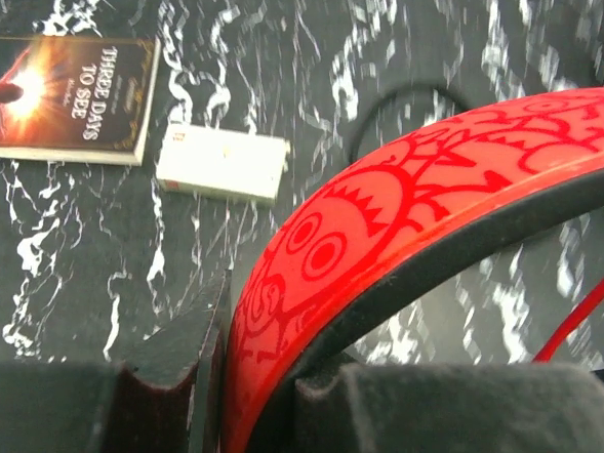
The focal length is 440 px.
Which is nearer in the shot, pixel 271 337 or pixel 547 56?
pixel 271 337

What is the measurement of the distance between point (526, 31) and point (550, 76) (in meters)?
0.057

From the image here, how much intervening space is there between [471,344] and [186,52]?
40.2 cm

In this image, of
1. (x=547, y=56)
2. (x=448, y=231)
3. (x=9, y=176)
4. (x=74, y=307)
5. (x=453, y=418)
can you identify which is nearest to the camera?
(x=453, y=418)

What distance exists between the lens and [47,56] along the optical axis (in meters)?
0.447

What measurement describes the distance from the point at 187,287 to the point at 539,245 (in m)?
0.326

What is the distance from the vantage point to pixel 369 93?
46.5cm

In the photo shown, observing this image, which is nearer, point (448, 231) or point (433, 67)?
point (448, 231)

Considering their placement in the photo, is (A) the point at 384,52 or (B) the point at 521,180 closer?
(B) the point at 521,180

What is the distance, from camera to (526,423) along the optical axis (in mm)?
34

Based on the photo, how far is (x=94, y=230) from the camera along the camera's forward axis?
16.06 inches

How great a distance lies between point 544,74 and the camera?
48.1 cm

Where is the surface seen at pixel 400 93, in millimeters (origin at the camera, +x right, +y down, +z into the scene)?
(98, -135, 466)

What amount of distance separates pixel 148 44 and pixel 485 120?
0.457 m

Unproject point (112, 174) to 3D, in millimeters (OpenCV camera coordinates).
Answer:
(-189, -52, 425)

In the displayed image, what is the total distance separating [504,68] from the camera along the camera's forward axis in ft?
1.578

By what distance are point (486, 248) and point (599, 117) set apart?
0.097 ft

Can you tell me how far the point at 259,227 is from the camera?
418 mm

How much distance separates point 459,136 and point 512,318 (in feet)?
1.233

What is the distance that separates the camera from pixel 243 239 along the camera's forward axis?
41.4cm

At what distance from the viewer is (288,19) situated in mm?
485

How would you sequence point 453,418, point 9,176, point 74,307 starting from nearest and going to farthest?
point 453,418 < point 74,307 < point 9,176

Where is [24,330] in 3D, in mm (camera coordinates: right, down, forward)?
(-256, 96, 378)
